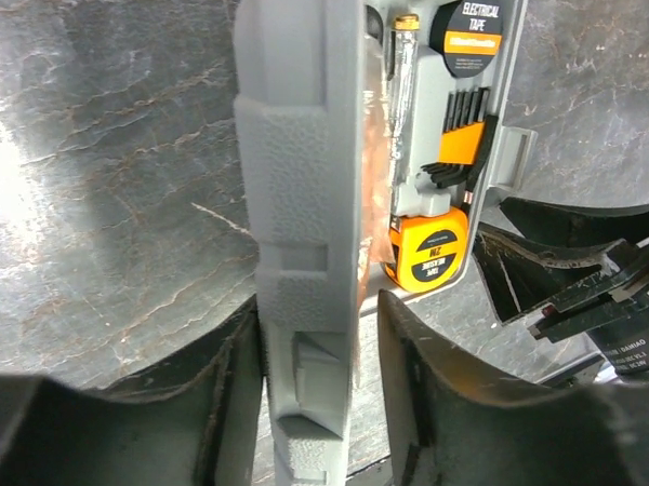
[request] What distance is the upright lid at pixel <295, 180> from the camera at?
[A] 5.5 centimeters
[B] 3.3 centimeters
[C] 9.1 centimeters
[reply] [C] 9.1 centimeters
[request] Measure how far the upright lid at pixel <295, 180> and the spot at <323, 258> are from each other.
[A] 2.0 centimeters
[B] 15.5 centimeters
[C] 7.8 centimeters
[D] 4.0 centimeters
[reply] [A] 2.0 centimeters
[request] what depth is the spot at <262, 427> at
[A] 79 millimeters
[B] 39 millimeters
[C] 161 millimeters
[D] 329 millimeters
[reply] [D] 329 millimeters
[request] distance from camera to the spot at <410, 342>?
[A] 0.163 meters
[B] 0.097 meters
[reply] [B] 0.097 meters
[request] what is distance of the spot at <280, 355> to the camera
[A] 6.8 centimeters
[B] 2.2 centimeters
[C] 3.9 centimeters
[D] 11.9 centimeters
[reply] [D] 11.9 centimeters
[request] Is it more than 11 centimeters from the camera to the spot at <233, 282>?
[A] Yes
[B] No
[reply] [A] Yes
